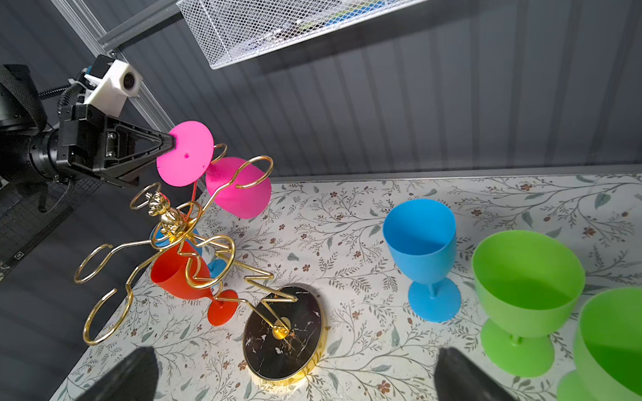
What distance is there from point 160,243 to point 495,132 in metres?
0.585

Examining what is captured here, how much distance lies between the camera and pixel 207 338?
0.556 m

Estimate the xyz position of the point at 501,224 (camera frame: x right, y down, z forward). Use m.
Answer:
(0.297, 0.037, 0.508)

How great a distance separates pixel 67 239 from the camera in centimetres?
66.0

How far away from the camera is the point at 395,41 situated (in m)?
0.501

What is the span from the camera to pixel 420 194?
60.9cm

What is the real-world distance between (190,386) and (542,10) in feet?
2.546

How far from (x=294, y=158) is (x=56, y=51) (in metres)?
0.626

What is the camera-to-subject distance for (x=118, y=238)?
76.6 cm

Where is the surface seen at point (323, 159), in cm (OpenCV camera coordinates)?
(0.2, -10.1, 76.5)

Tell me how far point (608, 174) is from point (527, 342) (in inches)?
12.19

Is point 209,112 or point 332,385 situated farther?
point 209,112

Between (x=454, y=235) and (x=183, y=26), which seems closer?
(x=454, y=235)

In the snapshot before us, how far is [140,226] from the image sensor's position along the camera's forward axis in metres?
0.820

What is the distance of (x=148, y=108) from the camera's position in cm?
81.6

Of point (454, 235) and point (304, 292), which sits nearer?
point (454, 235)

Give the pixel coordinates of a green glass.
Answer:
(528, 278)

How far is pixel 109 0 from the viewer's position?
624 millimetres
